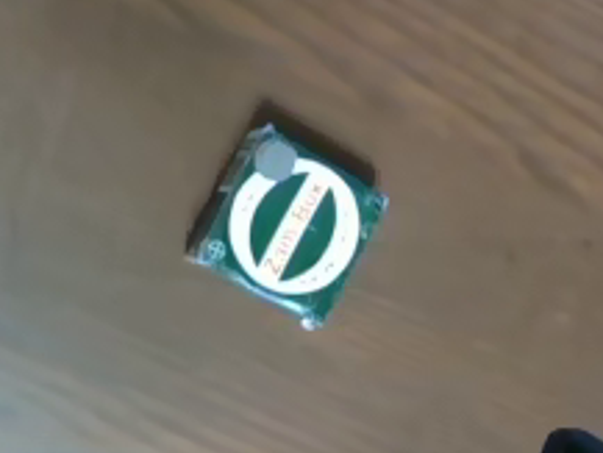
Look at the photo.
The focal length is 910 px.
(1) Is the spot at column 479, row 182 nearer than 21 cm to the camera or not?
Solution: No.
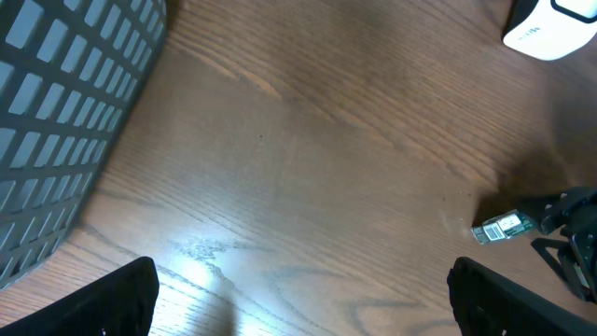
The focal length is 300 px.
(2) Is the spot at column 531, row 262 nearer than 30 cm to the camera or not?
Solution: No.
